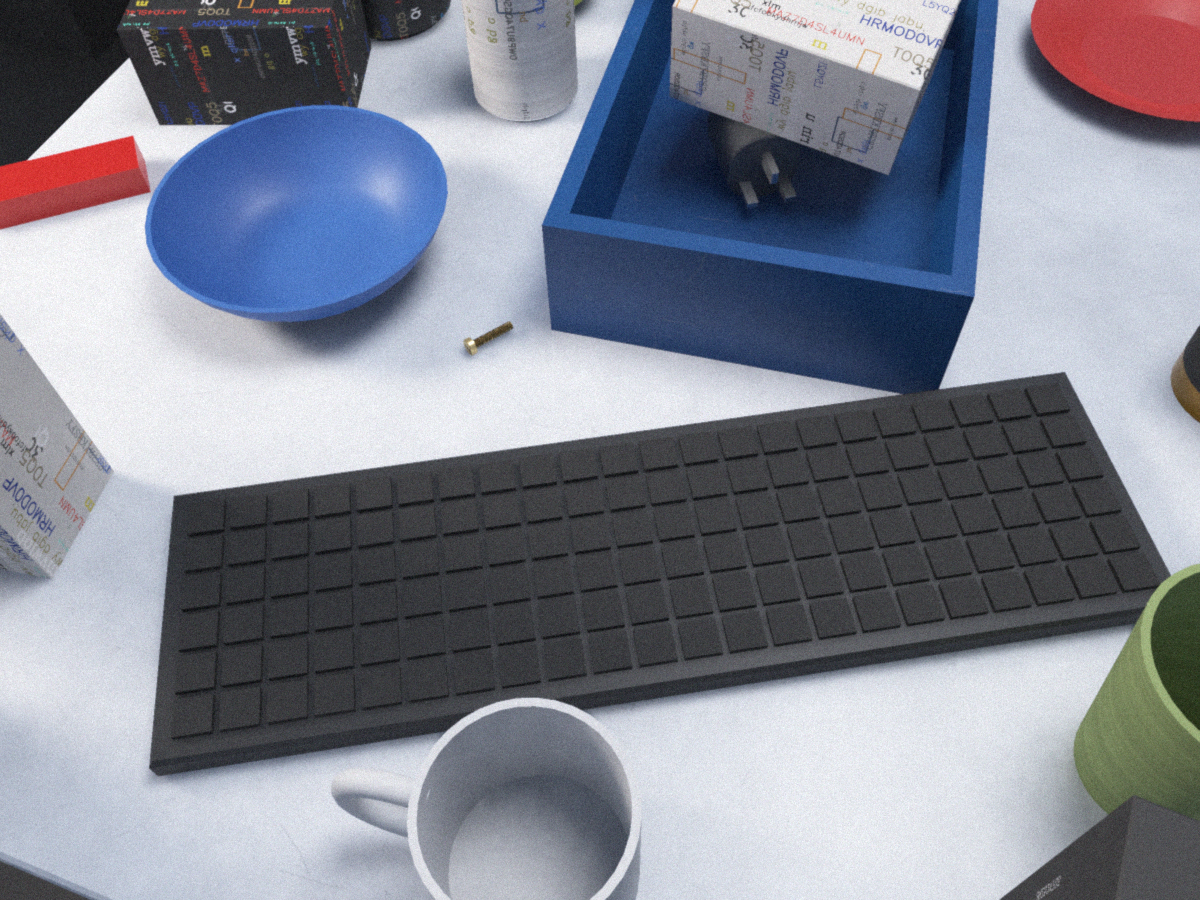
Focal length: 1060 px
Prompt: Camera distance of the mug at (513,807)?
Response: about 41.7 centimetres

Prompt: distance from the mug at (513,807) to the bowl at (297,212)?
Response: about 36.9 centimetres

Prompt: Estimate depth: the box at (245,56).
Response: about 62.5 centimetres

Prompt: In this image, is the bolt at (486,338) over 30 centimetres away from the camera? Yes or no?
Response: yes

Prompt: Estimate the camera's range to the bowl at (297,212).
Response: about 61.4 centimetres

Prompt: nearer the camera? the surface at (1177,821) or the surface at (507,853)
Response: the surface at (1177,821)

Prompt: What distance separates the surface at (276,637) from the camera?
Response: about 44.9 centimetres

Prompt: Distance from camera: which is greater, the surface at (943,308) or the surface at (239,325)?
Response: the surface at (239,325)

